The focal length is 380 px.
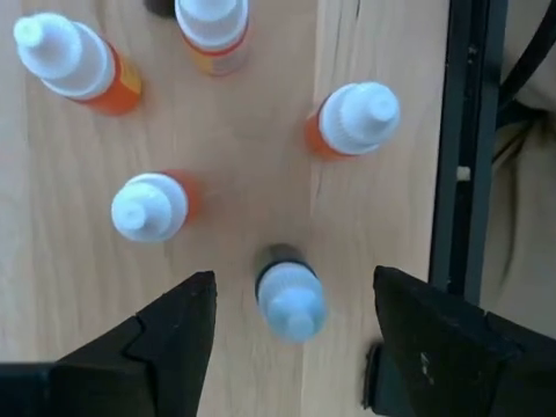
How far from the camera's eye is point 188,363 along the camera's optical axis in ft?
0.254

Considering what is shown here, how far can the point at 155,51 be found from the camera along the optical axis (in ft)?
0.384

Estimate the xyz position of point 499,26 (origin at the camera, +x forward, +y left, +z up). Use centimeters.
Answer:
(12.7, -7.2, 6.0)

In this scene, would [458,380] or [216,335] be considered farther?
[216,335]

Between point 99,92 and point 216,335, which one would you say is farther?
point 216,335

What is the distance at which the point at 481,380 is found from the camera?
0.213ft

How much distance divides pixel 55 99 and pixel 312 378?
12.9cm

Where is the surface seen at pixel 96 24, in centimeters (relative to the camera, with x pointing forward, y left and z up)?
(11.5, 5.7, 5.7)

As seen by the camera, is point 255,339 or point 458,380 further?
point 255,339

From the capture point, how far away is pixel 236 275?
0.128 m

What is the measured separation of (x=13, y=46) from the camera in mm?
113

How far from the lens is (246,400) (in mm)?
134

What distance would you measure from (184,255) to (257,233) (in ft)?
0.085

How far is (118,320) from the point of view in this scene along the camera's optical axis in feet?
0.414

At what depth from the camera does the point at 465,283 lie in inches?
5.43

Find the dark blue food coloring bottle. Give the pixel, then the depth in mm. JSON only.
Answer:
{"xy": [290, 299], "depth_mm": 93}

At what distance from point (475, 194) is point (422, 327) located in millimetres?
71

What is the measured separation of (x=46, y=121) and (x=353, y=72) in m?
0.100
